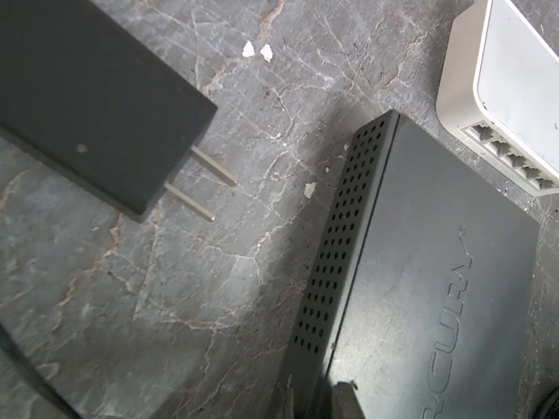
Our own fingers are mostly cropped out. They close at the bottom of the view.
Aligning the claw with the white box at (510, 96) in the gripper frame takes 4.0 inches to the right and 2.8 inches up.
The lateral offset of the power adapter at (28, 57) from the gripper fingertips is 2.4 inches to the left.
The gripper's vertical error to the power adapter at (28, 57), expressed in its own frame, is 3.5 inches up.
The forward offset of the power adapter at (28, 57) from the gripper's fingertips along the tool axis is 0.6 inches.
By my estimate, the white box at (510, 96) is 6.3 inches from the camera.
